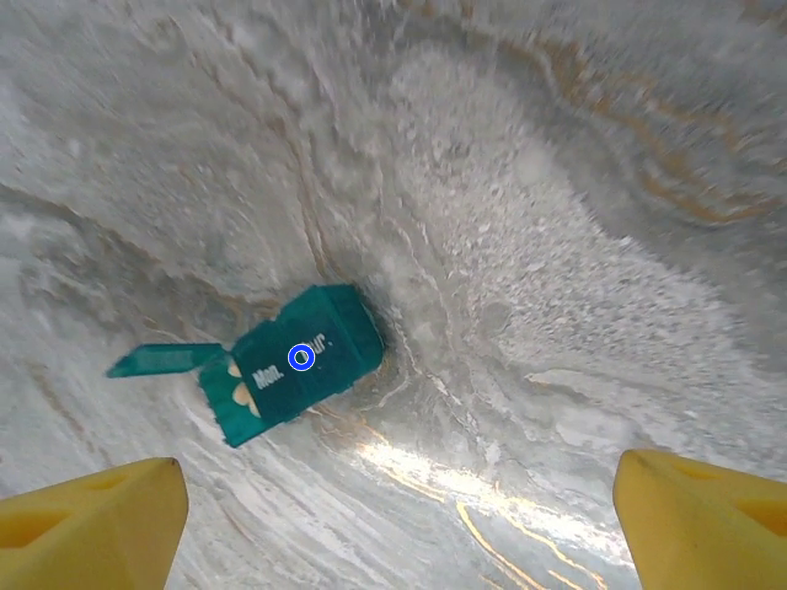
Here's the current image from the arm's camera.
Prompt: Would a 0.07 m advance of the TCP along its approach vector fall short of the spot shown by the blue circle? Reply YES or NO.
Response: YES

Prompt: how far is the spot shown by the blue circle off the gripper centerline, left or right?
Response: To be in line with the spot shown by the blue circle, the fingertips should slide 0.037 m left.

